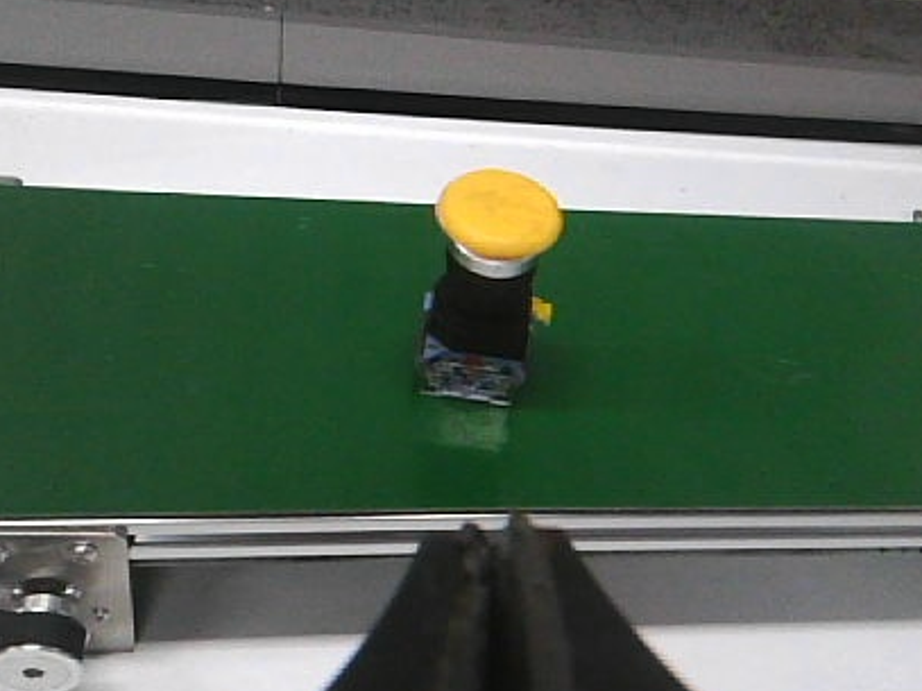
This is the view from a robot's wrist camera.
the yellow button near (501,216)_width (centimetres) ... 3.7
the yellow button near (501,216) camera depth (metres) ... 0.322
